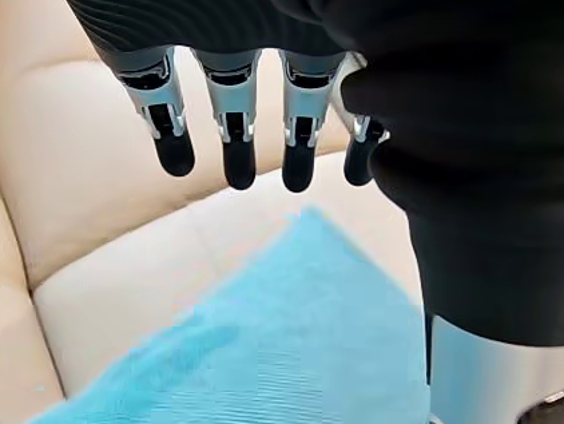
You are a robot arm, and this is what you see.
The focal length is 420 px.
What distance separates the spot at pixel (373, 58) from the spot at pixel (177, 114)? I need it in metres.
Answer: 0.12m
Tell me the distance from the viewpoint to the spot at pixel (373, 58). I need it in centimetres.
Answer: 6cm
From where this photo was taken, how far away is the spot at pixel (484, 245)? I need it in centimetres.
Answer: 5cm
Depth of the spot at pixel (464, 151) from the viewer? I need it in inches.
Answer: 2in
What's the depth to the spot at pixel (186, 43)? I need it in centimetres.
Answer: 10cm
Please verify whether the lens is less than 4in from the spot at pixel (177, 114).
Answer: Nope
